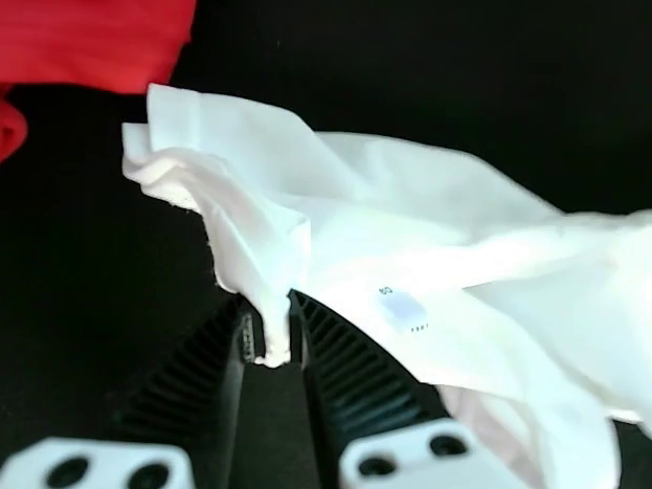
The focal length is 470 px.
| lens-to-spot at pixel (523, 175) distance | 21.1 centimetres. |
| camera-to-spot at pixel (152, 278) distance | 23.7 centimetres. |
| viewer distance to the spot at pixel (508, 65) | 21.1 centimetres. |
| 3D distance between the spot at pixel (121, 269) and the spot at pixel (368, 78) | 15.2 centimetres. |
